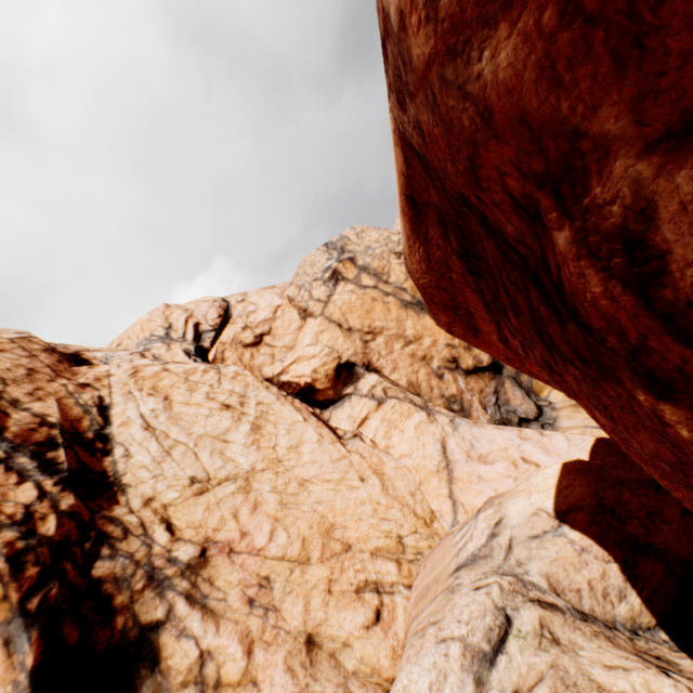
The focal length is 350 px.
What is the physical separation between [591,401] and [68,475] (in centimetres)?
1481

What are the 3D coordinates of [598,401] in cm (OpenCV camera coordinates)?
(227, 49, 312)

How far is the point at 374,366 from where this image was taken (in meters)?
21.3

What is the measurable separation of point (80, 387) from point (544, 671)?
61.2 feet

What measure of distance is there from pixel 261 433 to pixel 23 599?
967 centimetres

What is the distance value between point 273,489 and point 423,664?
28.9 ft

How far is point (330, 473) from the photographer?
1527 centimetres

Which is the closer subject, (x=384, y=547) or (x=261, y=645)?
(x=261, y=645)

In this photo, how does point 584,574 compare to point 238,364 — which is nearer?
point 584,574

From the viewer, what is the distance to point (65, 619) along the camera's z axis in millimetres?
8797

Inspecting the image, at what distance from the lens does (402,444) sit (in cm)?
1703

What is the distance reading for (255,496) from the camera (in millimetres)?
14000

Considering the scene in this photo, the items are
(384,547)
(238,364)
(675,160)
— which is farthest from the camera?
(238,364)

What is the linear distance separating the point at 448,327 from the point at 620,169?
352 cm

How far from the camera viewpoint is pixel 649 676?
611cm

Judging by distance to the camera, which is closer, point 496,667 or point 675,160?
point 675,160

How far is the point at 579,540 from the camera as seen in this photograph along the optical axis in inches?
321

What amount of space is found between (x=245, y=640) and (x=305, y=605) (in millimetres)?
1858

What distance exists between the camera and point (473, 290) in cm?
409

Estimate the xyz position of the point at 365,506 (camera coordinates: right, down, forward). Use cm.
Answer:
(77, 648, 1406)

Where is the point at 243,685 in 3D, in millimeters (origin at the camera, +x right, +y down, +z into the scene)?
(-2728, 8955, 9141)

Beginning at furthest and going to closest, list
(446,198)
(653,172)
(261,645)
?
1. (261,645)
2. (446,198)
3. (653,172)

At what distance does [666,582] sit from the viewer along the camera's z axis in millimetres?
8031
